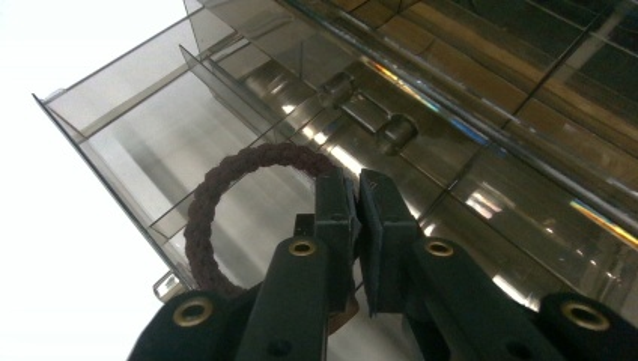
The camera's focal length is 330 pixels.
The depth of pixel [397, 83] is ninety-seven millimetres.
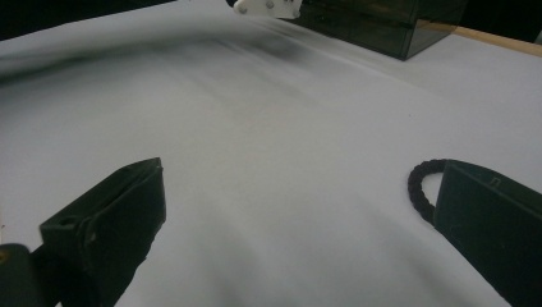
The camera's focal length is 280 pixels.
The depth of pixel [21, 192] is one hundred ninety-seven millimetres.
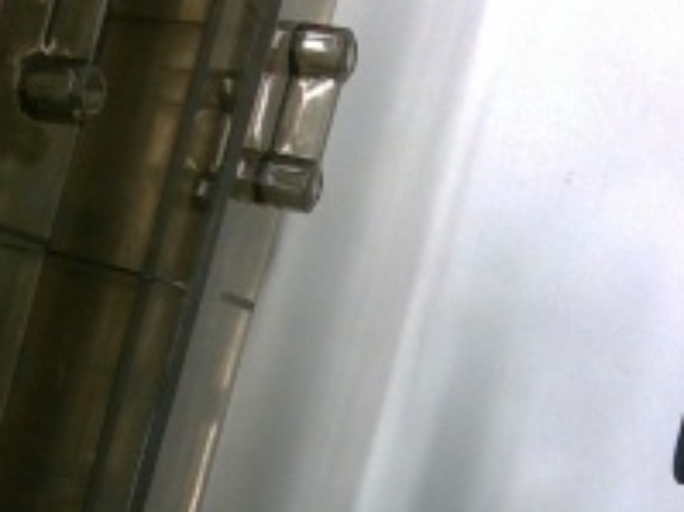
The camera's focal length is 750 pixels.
The depth of the box near [36, 242] is one hundred twenty-four millimetres.
